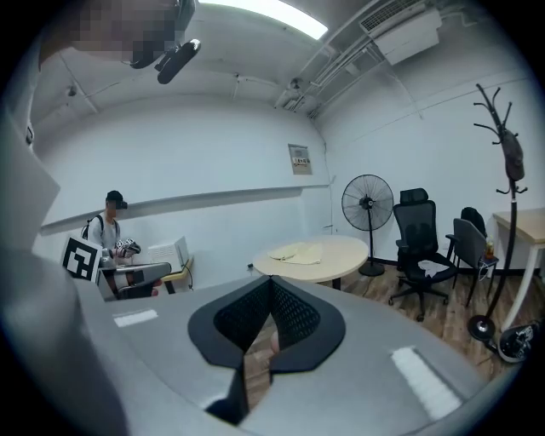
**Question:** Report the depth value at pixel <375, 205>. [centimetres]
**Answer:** 151.1 centimetres.

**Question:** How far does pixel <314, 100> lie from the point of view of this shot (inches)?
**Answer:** 73.1 inches.

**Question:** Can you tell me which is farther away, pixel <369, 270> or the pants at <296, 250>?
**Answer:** Pixel <369, 270>.

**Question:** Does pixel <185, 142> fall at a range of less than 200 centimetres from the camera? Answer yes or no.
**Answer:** Yes.

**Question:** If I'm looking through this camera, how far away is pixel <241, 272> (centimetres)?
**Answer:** 168.8 centimetres.

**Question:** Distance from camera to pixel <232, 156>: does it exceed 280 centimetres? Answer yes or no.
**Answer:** No.

